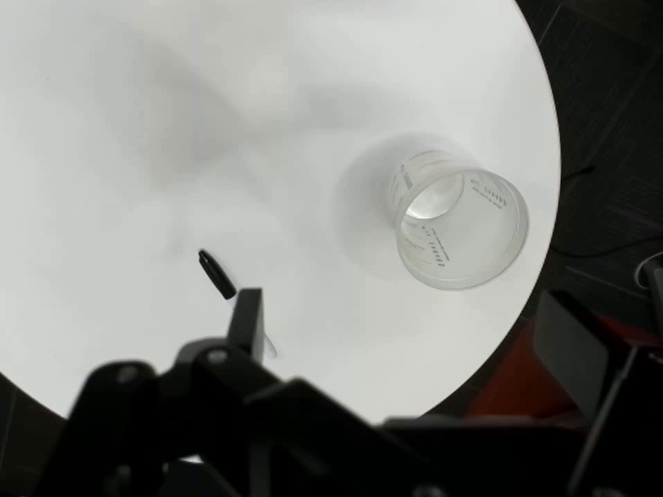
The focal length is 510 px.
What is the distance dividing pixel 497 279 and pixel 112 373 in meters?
0.47

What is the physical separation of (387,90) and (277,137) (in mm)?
101

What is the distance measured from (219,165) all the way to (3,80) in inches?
7.37

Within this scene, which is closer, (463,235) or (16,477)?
(463,235)

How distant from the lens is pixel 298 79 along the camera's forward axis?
419 millimetres

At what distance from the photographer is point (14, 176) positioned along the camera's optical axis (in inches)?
17.24

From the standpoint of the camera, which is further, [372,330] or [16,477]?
[16,477]

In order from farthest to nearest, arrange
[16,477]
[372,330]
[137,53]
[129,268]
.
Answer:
[16,477]
[372,330]
[129,268]
[137,53]

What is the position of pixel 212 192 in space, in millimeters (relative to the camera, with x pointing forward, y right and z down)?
(455, -108, -51)

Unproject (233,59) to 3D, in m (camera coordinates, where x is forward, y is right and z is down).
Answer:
(0.409, -0.080, -0.154)

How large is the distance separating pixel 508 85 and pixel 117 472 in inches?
17.10

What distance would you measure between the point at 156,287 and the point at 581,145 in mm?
1091

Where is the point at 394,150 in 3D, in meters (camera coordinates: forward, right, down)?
(0.450, 0.054, -0.086)

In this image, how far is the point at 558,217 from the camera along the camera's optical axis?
130.2 cm

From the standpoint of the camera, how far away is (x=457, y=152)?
455mm

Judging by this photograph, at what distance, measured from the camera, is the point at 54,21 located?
387 mm

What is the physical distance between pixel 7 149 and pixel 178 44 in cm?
18.0

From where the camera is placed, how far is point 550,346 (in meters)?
0.15

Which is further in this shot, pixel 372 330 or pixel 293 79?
pixel 372 330

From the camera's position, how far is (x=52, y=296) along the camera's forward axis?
0.49m

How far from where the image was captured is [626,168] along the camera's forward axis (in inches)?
49.60

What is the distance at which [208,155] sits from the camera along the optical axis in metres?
0.44

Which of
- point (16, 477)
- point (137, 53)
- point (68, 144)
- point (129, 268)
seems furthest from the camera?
point (16, 477)
